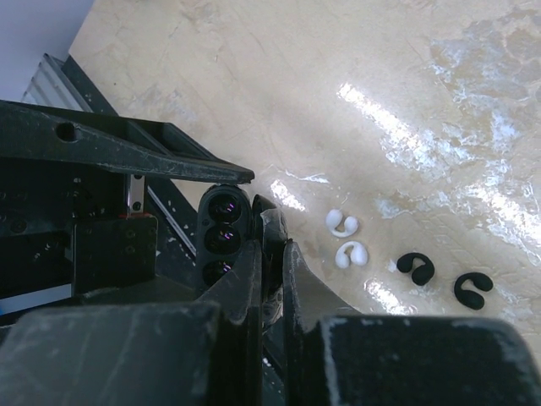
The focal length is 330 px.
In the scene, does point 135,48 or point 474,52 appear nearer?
point 474,52

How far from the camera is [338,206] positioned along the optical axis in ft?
0.980

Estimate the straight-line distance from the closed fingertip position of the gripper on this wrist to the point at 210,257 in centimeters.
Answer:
3.0

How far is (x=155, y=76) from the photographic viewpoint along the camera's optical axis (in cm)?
42.8

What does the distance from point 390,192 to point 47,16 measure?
1.923 feet

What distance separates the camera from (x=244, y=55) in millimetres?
363

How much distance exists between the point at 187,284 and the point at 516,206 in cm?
31.7

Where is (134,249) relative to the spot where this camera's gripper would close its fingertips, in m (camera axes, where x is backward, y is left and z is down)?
(-0.052, 0.085, 0.008)

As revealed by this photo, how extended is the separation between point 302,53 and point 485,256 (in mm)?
245

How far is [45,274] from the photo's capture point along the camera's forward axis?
17.5 centimetres

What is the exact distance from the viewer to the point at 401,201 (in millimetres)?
274

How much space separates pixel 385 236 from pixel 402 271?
0.032m

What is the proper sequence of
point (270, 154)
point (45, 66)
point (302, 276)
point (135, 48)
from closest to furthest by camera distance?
point (302, 276) < point (270, 154) < point (135, 48) < point (45, 66)

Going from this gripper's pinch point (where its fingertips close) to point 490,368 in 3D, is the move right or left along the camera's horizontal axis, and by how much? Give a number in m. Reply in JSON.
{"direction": "right", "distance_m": 0.021}

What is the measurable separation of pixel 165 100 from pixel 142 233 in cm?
26.7

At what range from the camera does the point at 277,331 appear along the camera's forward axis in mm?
318

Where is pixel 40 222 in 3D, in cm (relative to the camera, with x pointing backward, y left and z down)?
(-16.1, 11.5, 0.7)

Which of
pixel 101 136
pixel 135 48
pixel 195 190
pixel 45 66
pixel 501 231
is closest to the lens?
pixel 101 136

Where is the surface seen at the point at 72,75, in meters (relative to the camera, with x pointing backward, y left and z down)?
(-0.529, 0.330, -0.213)

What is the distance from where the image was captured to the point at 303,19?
1.089 feet

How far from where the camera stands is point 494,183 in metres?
0.244

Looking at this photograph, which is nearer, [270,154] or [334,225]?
[334,225]

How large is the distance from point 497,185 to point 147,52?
1.426 feet

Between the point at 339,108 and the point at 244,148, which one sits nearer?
the point at 339,108

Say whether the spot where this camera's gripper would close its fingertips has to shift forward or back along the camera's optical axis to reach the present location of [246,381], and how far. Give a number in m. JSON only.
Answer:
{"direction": "back", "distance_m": 0.090}

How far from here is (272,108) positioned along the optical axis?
340 mm

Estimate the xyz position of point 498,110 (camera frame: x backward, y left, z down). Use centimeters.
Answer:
(-24.6, -16.6, -7.3)
